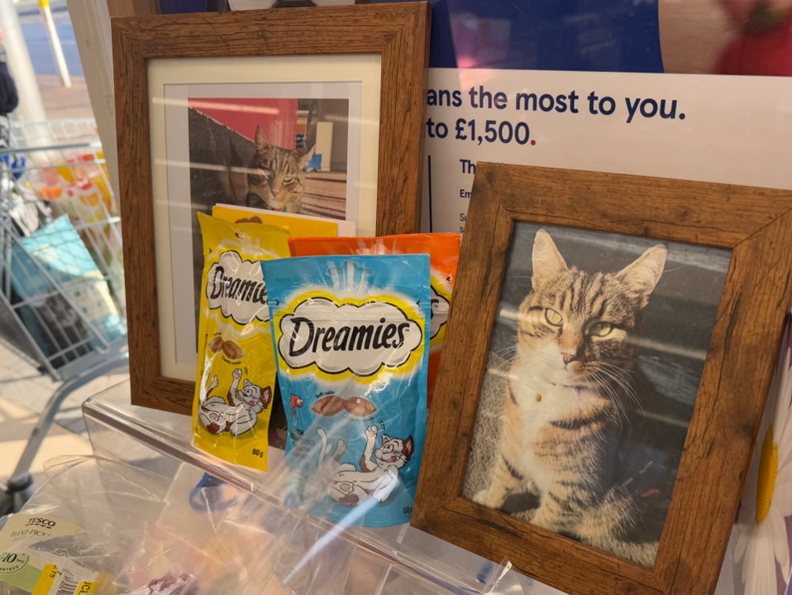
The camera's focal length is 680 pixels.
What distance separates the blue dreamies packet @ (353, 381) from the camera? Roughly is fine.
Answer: 0.48 m or so.
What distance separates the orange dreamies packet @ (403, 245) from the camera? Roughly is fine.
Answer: 0.48 m or so.
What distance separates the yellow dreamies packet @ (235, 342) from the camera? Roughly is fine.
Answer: 0.53 m or so.
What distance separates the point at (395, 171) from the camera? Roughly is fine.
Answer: 0.49 m or so.
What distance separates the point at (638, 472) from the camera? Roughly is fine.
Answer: 0.41 m or so.
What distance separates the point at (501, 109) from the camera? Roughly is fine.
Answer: 0.49 m or so.
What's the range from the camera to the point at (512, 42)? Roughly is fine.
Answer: It's about 0.47 m away.
